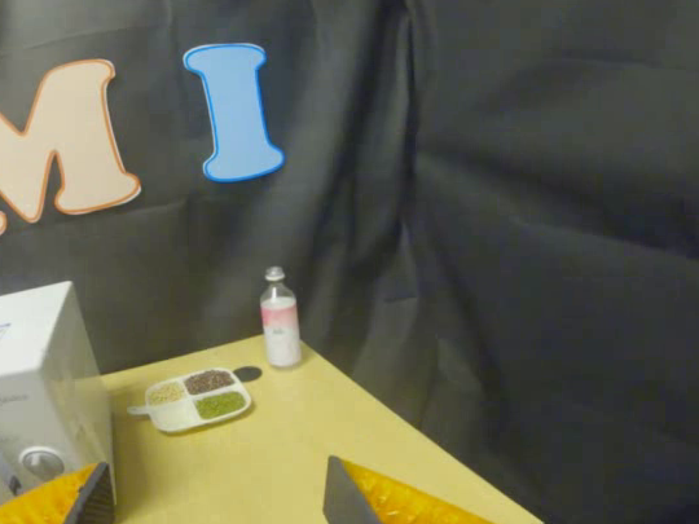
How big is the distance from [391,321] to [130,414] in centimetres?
63.9

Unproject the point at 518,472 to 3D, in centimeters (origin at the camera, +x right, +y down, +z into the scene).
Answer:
(47.0, 54.5, 84.0)

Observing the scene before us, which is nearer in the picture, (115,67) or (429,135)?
(115,67)

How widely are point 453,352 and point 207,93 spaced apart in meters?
0.82

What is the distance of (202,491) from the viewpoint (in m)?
0.39

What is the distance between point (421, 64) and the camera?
0.83 m

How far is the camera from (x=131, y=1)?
535 millimetres

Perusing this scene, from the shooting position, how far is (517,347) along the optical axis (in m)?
0.82

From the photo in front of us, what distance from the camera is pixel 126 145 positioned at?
0.59 metres

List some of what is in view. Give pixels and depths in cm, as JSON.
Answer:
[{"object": "white divided food plate", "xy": [197, 400], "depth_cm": 57.0}, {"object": "microwave", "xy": [3, 365], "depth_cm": 24.1}, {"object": "small bottle", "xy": [281, 320], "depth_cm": 65.9}]

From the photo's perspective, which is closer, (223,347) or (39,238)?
(39,238)

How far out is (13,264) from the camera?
52.6 centimetres

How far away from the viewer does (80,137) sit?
1.796 ft

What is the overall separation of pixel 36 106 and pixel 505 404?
45.25 inches

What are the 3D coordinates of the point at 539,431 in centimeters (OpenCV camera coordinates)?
(46.5, 39.6, 79.4)

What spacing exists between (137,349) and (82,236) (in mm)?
269

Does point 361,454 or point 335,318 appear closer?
point 361,454

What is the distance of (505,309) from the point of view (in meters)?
0.82
